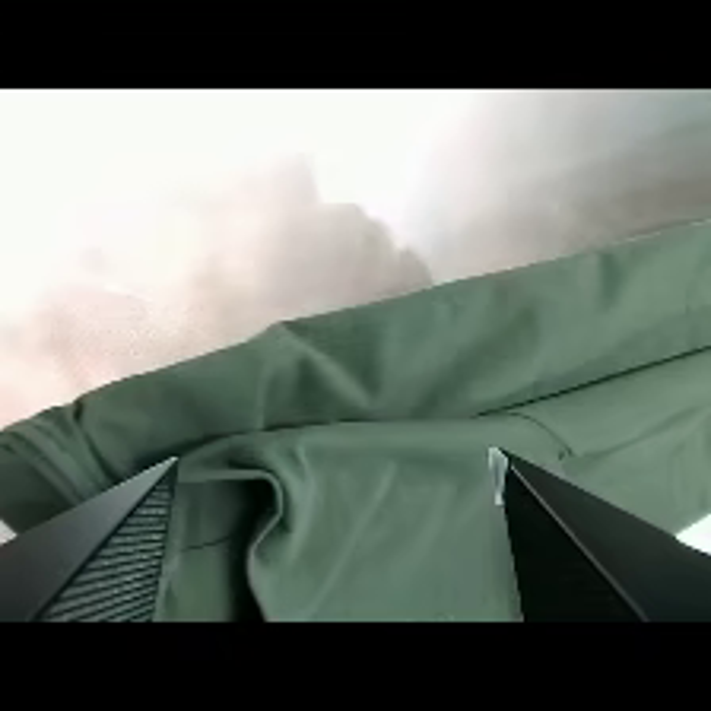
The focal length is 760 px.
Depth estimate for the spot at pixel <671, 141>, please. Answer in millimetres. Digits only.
364
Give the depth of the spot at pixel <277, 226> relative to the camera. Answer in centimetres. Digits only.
28.4
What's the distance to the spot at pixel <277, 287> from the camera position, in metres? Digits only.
0.288
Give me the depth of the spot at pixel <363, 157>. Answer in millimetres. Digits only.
294
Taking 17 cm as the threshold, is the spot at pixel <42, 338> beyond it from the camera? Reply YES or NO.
YES
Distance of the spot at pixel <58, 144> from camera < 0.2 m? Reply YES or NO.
NO
